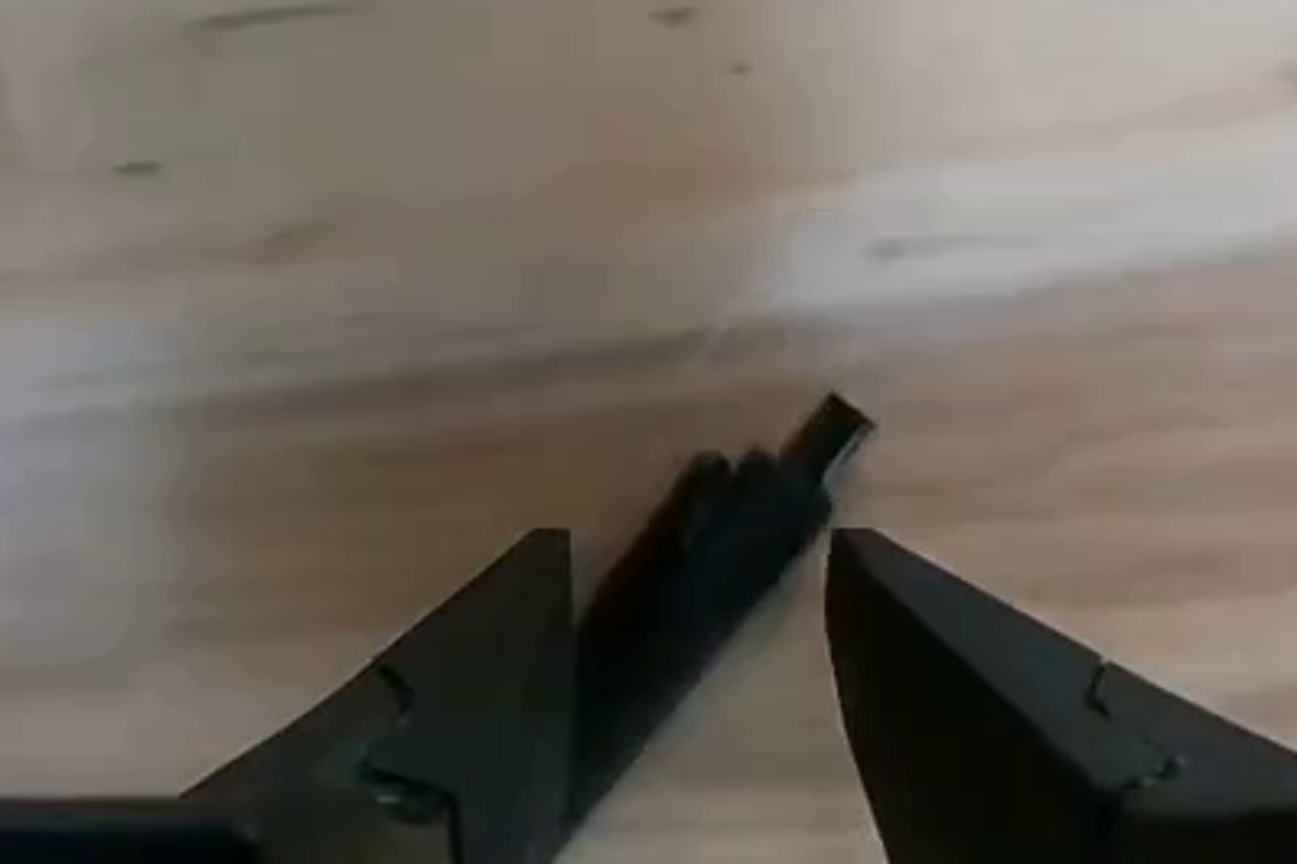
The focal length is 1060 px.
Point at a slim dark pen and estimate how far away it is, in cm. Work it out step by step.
Location: (734, 546)
Endpoints: (626, 556), (732, 638)
Apparent size = sqrt((732 - 626)^2 + (638 - 556)^2) = 134 px
True size ≈ 1.4 cm
Depth = focal length * true size / apparent size = 1060 * 1.4 / 134 = 11.1 cm
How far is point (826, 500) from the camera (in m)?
0.113
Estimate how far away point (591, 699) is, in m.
0.115
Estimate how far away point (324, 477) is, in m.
0.116
